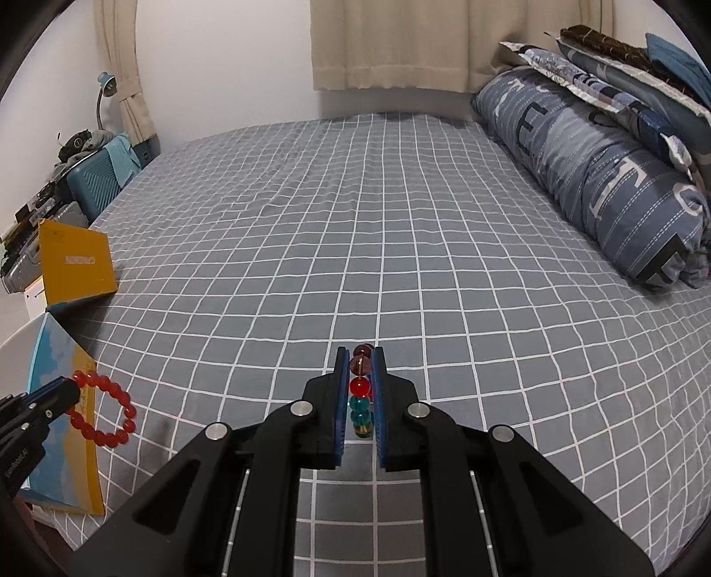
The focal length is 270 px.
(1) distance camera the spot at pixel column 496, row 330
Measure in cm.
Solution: 28.2 centimeters
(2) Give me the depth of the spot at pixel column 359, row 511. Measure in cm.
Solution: 16.3 centimeters
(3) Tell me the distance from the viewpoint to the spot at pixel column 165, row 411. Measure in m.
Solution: 0.215 meters
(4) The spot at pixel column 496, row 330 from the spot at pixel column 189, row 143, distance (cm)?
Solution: 130.4 centimeters
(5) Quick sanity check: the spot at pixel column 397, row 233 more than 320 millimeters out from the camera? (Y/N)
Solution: Y
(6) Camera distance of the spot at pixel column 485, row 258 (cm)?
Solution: 38.1 centimeters
